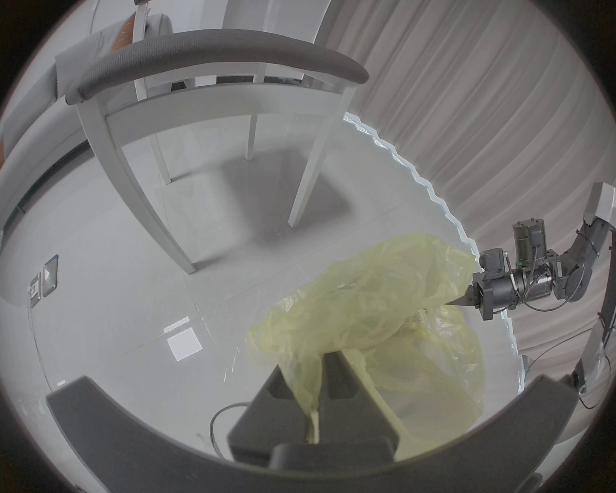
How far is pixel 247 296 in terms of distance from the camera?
404 millimetres

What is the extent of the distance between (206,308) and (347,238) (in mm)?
485

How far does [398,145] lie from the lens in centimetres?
108.4

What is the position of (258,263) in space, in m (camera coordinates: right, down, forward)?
(-0.140, 0.044, 0.451)

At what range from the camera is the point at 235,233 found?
46.9cm

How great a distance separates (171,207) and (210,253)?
22.8 cm

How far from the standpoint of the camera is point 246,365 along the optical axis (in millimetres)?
327

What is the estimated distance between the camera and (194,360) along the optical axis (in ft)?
0.963

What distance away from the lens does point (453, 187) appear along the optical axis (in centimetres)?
89.6

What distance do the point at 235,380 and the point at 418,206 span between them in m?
1.147

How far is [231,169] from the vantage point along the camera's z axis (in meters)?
0.581

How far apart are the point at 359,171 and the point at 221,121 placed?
0.828m

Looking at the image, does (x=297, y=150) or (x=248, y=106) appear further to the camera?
(x=297, y=150)

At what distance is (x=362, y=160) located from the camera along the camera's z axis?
912mm

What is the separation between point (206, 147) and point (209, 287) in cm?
62.6

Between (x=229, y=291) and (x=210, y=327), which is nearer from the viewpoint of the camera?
(x=210, y=327)

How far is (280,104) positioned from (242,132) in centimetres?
73.9

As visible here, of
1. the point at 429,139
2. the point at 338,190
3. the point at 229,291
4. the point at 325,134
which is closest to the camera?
the point at 325,134

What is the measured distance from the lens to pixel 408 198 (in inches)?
34.14

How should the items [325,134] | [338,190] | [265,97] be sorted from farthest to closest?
[338,190] → [325,134] → [265,97]

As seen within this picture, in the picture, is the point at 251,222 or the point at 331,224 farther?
the point at 331,224

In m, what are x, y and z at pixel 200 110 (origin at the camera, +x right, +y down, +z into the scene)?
(-0.117, -0.149, 0.127)

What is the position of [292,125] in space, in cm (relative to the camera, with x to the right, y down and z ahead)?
(-10.0, -76.1, 88.6)
